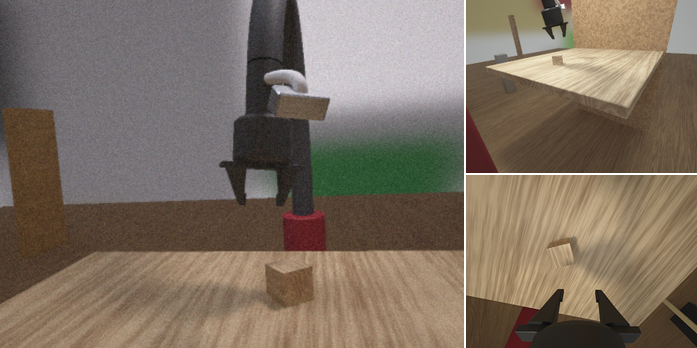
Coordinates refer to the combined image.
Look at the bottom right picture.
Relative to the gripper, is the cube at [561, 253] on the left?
yes
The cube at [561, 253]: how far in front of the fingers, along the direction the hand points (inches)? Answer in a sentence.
The along-axis distance from the fingertips to the cube at [561, 253] works out to 2.8 in.
